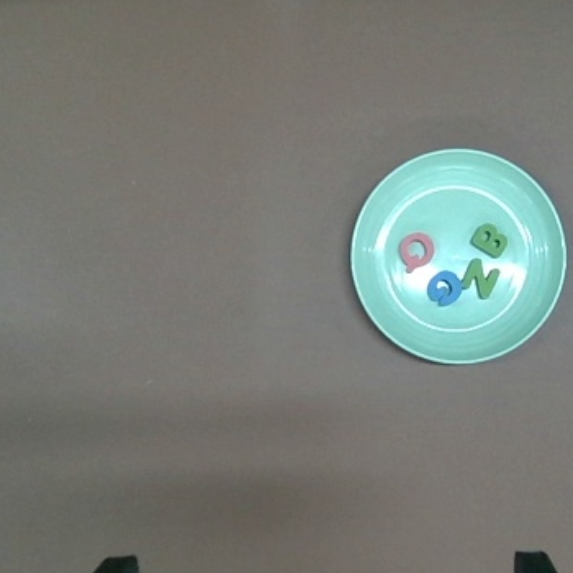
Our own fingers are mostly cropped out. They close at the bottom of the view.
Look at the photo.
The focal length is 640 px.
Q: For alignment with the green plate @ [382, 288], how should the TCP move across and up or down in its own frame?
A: 1.1 in right; 2.0 in up
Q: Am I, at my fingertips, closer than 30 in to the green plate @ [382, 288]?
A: yes
